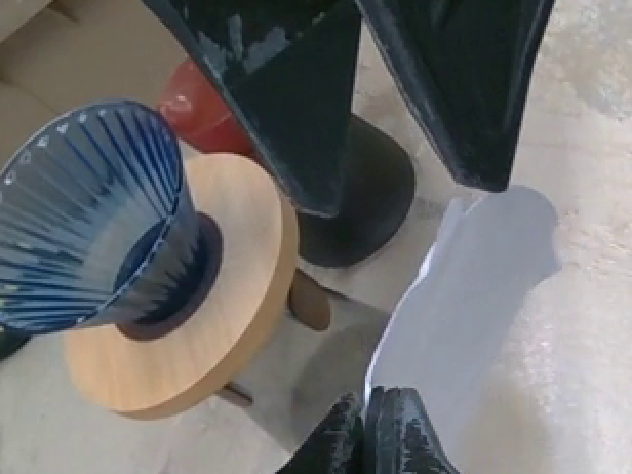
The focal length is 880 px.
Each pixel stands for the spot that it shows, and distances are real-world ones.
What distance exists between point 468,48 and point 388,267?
0.329 meters

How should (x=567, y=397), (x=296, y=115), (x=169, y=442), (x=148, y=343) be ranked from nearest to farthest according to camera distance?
(x=296, y=115)
(x=148, y=343)
(x=567, y=397)
(x=169, y=442)

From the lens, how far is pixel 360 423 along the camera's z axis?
12.9cm

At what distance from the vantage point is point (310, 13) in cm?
26.2

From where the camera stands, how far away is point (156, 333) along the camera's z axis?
36.1 cm

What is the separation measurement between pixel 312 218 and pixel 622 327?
0.182 m

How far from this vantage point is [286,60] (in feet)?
0.854

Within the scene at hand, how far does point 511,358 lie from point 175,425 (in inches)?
8.69

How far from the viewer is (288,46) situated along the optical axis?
0.260 m

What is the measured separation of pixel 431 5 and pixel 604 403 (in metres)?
0.267

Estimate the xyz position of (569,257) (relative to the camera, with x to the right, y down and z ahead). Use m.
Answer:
(0.129, 0.010, 0.434)

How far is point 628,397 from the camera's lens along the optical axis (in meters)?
0.381

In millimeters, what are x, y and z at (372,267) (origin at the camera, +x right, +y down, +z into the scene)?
(34, 18, 510)

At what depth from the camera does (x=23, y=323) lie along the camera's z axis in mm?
330

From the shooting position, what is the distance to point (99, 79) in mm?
623

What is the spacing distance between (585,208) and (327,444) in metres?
0.358

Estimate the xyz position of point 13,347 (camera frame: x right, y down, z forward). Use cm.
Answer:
(-21.8, 8.2, 67.3)

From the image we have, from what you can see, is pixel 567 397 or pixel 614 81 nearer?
pixel 567 397

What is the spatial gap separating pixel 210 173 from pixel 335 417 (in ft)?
0.902

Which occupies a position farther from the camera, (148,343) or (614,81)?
(614,81)

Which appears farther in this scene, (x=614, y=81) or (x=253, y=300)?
(x=614, y=81)

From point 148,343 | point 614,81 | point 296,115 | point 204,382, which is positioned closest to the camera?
point 296,115

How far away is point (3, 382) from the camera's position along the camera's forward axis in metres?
0.671
